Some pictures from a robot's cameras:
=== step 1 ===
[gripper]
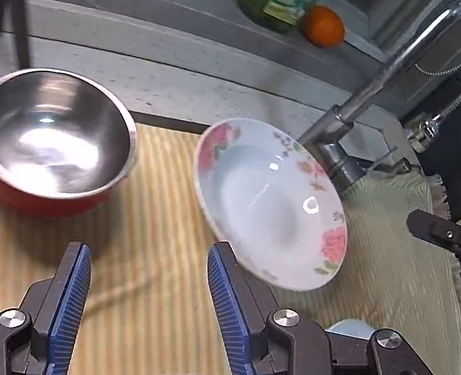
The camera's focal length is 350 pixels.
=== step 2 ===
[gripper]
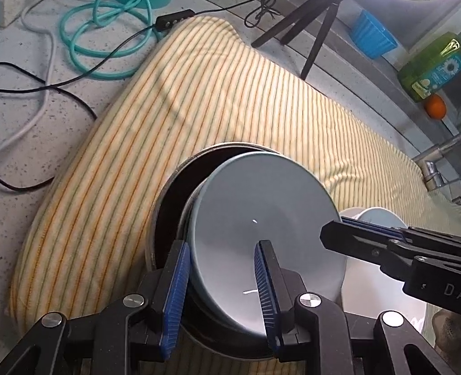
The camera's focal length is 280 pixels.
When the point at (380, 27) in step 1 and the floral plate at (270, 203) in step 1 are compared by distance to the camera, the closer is the floral plate at (270, 203) in step 1.
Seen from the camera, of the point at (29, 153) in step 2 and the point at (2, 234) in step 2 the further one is the point at (29, 153) in step 2.
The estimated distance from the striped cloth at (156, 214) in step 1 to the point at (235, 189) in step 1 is nine centimetres.
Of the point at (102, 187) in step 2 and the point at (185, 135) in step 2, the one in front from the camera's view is the point at (102, 187) in step 2.
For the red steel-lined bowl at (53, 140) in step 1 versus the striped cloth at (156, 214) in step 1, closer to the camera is the red steel-lined bowl.
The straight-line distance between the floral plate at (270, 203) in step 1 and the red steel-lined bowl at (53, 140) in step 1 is twenty-one centimetres.
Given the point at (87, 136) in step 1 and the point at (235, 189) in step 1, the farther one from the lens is the point at (235, 189) in step 1.
